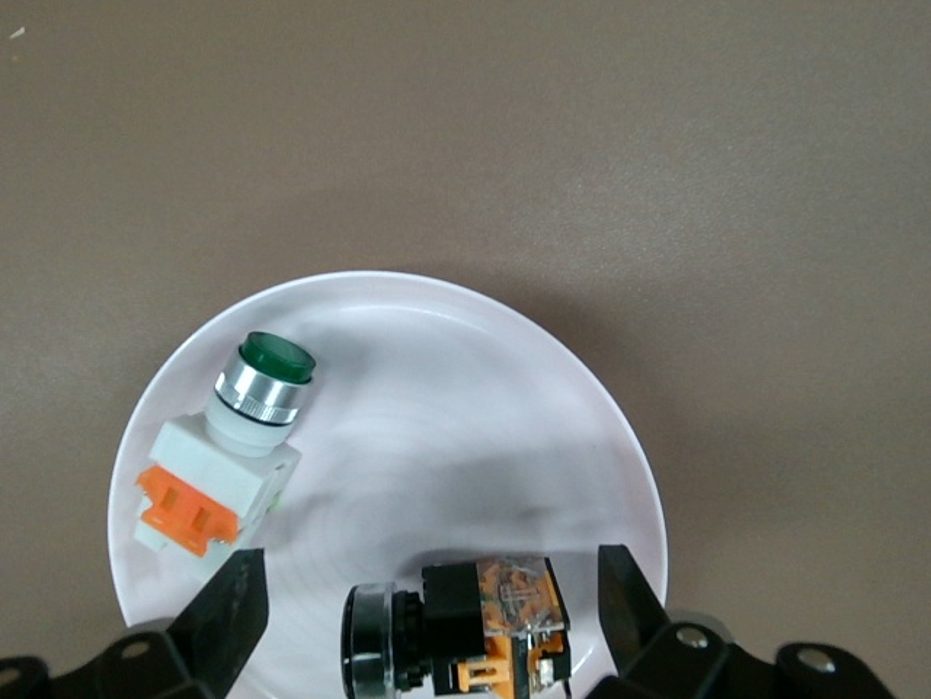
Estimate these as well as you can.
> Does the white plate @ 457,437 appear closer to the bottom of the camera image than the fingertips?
No.
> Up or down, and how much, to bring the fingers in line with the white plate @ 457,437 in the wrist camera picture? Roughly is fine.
27 millimetres up.
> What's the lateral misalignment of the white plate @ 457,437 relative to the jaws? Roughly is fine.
7 millimetres right.
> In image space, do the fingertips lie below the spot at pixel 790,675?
No.
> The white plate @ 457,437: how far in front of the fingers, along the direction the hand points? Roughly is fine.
Around 30 millimetres forward.
